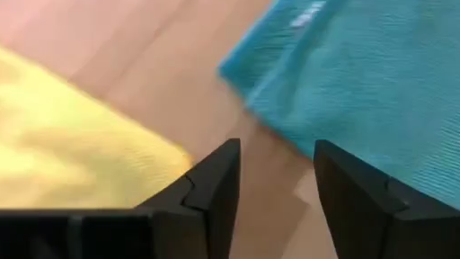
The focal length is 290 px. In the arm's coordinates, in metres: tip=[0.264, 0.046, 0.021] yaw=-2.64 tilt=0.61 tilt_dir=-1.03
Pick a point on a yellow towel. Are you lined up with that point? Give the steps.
Yellow towel: at (61, 155)
Going straight down, the gripper lands at: (279, 160)
Error right in the picture ≈ -0.105 m
Error up in the picture ≈ 0.002 m
Picture right, in the arm's axes = (cos(yaw), sin(yaw)) = (cos(-2.64), sin(-2.64)) = (-0.877, -0.481)
Picture up, in the arm's axes = (-sin(yaw), cos(yaw)) = (0.481, -0.877)
Move = error right × picture right + error up × picture up = -0.105 × (-0.877, -0.481) + 0.002 × (0.481, -0.877) = (0.093, 0.049) m
New position = tip + move = (0.264, 0.046) + (0.093, 0.049) = (0.357, 0.095) m
Length of the move = √(0.093² + 0.049²) = 0.105 m
Lined up (within 0.02 m)? 0.105 ≥ 0.02, so no
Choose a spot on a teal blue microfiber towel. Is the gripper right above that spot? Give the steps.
Teal blue microfiber towel: at (384, 64)
Going straight down, the gripper lands at: (279, 160)
Error right in the picture ≈ 0.056 m
Error up in the picture ≈ 0.049 m
Picture right, in the arm's axes = (cos(yaw), sin(yaw)) = (cos(-2.64), sin(-2.64)) = (-0.877, -0.481)
Picture up, in the arm's axes = (-sin(yaw), cos(yaw)) = (0.481, -0.877)
Move = error right × picture right + error up × picture up = 0.056 × (-0.877, -0.481) + 0.049 × (0.481, -0.877) = (-0.026, -0.070) m
New position = tip + move = (0.264, 0.046) + (-0.026, -0.070) = (0.238, -0.024) m
Length of the move = √((-0.026)² + (-0.070)²) = 0.075 m
Lined up (within 0.02 m)? 0.075 ≥ 0.02, so no
